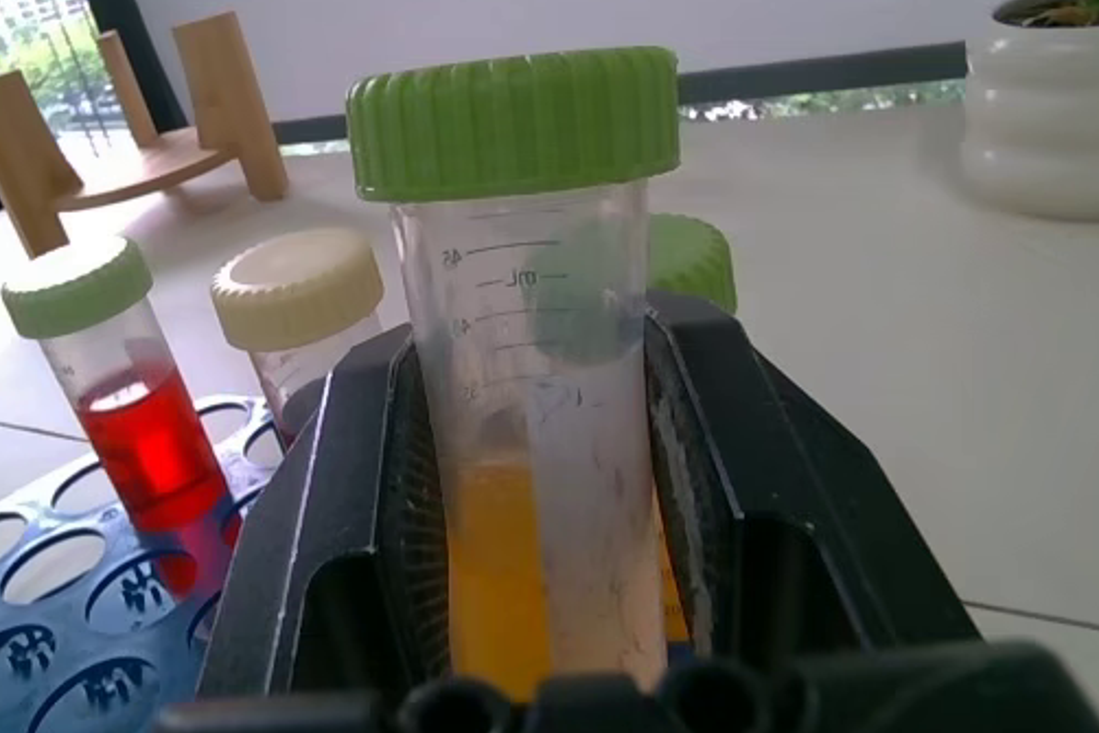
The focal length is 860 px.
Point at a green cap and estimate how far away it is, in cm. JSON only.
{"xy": [519, 125], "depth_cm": 7.4}
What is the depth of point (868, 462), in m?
0.068
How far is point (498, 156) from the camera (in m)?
0.075
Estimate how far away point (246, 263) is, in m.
0.193
